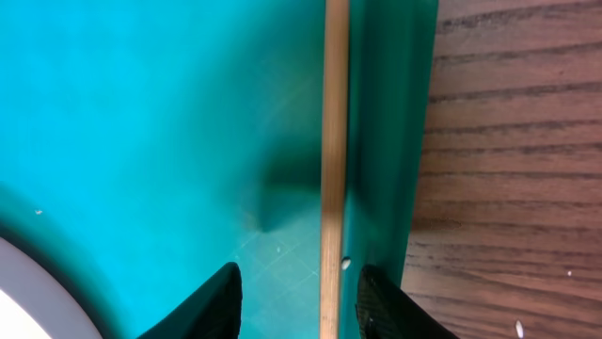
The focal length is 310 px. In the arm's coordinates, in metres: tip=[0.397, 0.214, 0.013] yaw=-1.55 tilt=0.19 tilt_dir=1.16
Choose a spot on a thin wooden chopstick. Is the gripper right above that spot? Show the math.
Thin wooden chopstick: pixel (334, 160)
Going straight down, the gripper lands at: (305, 253)
Offset right in the image ≈ 0.010 m
Offset up in the image ≈ 0.037 m
Image right, in the arm's axes = (cos(yaw), sin(yaw)) = (cos(-1.55), sin(-1.55)) = (0.021, -1.000)
Image up, in the arm's axes = (-sin(yaw), cos(yaw)) = (1.000, 0.021)
Move = offset right × image right + offset up × image up = 0.010 × (0.021, -1.000) + 0.037 × (1.000, 0.021) = (0.037, -0.009) m
New position = tip + move = (0.397, 0.214) + (0.037, -0.009) = (0.434, 0.205) m
Distance to move = √(0.037² + (-0.009)²) = 0.038 m
Lined up (within 0.02 m)? 0.038 ≥ 0.02, so no
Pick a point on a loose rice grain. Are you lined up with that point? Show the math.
Loose rice grain: pixel (347, 264)
Going straight down, the gripper lands at: (305, 253)
Offset right in the image ≈ 0.015 m
Offset up in the image ≈ -0.002 m
Image right, in the arm's axes = (cos(yaw), sin(yaw)) = (cos(-1.55), sin(-1.55)) = (0.021, -1.000)
Image up, in the arm's axes = (-sin(yaw), cos(yaw)) = (1.000, 0.021)
Move = offset right × image right + offset up × image up = 0.015 × (0.021, -1.000) + (-0.002) × (1.000, 0.021) = (-0.002, -0.015) m
New position = tip + move = (0.397, 0.214) + (-0.002, -0.015) = (0.395, 0.199) m
Distance to move = √((-0.002)² + (-0.015)²) = 0.015 m
Lined up (within 0.02 m)? 0.015 < 0.02, so yes
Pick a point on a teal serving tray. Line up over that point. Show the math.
Teal serving tray: pixel (142, 141)
Going straight down, the gripper lands at: (305, 253)
Offset right in the image ≈ -0.057 m
Offset up in the image ≈ 0.037 m
Image right, in the arm's axes = (cos(yaw), sin(yaw)) = (cos(-1.55), sin(-1.55)) = (0.021, -1.000)
Image up, in the arm's axes = (-sin(yaw), cos(yaw)) = (1.000, 0.021)
Move = offset right × image right + offset up × image up = -0.057 × (0.021, -1.000) + 0.037 × (1.000, 0.021) = (0.036, 0.058) m
New position = tip + move = (0.397, 0.214) + (0.036, 0.058) = (0.433, 0.272) m
Distance to move = √(0.036² + 0.058²) = 0.068 m
Lined up already (within 0.02 m)? 0.068 ≥ 0.02, so no
